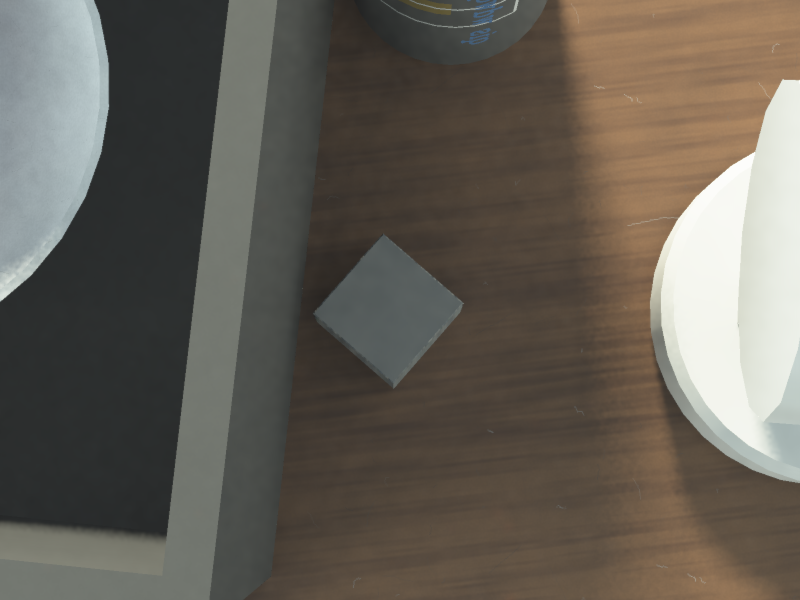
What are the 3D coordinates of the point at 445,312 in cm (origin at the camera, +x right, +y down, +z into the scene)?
(1.6, 0.4, 62.1)

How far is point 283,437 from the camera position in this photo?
0.640 metres

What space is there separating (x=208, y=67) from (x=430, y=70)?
0.086m

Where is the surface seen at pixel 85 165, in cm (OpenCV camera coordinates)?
(-10.5, -4.5, 57.4)

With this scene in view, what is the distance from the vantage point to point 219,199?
0.442 meters

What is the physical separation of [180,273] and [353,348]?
82mm

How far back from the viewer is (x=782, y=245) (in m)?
0.480

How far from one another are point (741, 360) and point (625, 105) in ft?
0.558

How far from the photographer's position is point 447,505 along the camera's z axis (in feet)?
2.141

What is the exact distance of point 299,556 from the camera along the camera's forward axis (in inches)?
25.62

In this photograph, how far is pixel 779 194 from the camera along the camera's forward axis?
48.9 cm

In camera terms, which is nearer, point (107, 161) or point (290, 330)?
point (290, 330)

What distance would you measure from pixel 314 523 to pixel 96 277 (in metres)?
0.125

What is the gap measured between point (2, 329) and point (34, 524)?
0.086m

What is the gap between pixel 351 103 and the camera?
668mm

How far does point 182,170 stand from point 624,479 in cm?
20.6

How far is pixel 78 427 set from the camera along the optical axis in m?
0.653

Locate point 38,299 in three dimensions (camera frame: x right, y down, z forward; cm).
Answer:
(-13.8, 0.0, 65.7)

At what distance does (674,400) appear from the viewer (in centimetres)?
65.7
